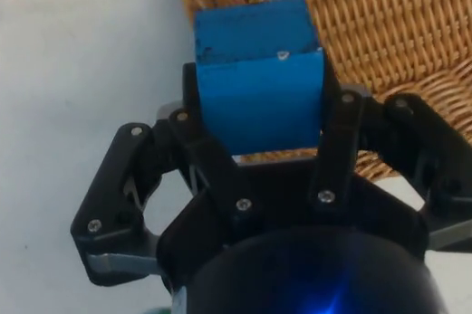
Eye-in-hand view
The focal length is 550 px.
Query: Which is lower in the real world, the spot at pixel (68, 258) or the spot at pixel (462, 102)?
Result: The spot at pixel (68, 258) is lower.
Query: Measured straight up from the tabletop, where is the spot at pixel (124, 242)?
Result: It's 22.6 centimetres up.
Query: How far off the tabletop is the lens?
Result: It's 33.0 centimetres up.
